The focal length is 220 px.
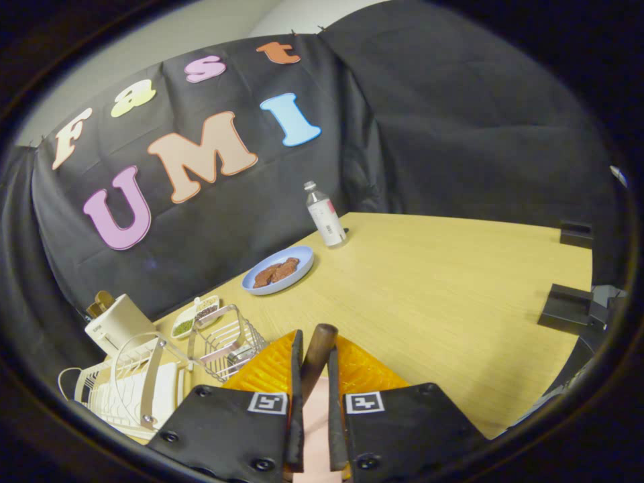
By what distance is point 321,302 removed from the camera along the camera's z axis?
14.45 inches

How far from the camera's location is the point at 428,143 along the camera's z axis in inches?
31.09

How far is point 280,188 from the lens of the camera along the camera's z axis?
832 mm

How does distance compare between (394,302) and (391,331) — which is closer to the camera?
(391,331)

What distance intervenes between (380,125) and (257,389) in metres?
1.186

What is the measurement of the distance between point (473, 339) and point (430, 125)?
944mm

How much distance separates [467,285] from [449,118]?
815 mm

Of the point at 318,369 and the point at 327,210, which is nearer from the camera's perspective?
the point at 318,369

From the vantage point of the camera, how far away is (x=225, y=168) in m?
0.744

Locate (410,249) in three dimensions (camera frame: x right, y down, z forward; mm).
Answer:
(180, 17, 422)

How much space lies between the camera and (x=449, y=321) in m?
0.203

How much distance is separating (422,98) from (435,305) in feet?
3.118

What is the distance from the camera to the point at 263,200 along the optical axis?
816 mm

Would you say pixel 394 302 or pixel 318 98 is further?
pixel 318 98

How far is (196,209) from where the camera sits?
2.343 feet

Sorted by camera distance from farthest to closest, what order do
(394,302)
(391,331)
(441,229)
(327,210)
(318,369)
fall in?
(327,210) → (441,229) → (394,302) → (391,331) → (318,369)

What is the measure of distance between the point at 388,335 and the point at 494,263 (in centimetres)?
20.1

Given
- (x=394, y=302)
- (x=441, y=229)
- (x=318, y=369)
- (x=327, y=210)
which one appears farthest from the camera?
(x=327, y=210)

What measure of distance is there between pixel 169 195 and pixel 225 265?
15.24 inches

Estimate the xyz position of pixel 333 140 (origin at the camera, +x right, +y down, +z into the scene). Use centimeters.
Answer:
(5.2, -50.3, 86.0)

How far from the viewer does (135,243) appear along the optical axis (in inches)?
24.17

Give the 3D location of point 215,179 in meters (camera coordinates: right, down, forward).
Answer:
(-0.400, -0.274, 0.733)

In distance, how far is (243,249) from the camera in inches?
31.77
